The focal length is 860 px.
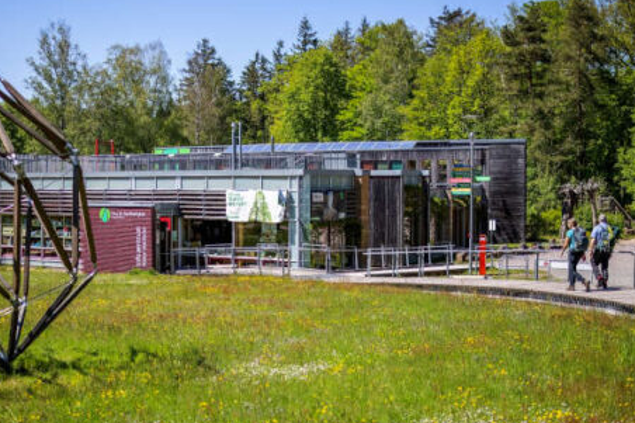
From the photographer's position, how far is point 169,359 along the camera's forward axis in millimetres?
15014

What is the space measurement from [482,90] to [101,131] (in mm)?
32951

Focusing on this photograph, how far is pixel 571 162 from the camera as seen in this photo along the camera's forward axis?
240 feet

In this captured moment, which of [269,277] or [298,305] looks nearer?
[298,305]

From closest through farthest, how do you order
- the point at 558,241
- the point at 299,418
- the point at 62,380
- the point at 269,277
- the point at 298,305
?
the point at 299,418 → the point at 62,380 → the point at 298,305 → the point at 269,277 → the point at 558,241

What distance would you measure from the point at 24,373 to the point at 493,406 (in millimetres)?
7672

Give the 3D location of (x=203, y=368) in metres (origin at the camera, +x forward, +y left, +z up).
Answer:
(14.28, 1.93, -2.65)

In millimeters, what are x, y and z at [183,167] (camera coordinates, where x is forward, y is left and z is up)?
(46210, 7273, 2361)

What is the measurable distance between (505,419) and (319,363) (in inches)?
170

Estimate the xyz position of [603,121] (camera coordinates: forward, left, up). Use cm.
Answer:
(7393, -2391, 750)

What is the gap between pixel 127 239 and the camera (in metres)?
35.9

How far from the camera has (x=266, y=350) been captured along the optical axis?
15890mm

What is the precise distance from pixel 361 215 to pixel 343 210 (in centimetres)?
159

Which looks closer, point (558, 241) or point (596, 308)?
point (596, 308)

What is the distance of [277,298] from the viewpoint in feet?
79.1

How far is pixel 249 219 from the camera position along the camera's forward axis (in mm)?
36617

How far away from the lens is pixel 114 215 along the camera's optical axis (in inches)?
1427

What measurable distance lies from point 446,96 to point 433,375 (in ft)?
217

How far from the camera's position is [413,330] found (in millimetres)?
18246

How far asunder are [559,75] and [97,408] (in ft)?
211

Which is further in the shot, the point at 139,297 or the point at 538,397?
the point at 139,297

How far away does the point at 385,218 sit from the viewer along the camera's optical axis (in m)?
40.4

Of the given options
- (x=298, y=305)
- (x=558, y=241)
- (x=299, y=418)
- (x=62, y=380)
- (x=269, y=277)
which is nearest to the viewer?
(x=299, y=418)
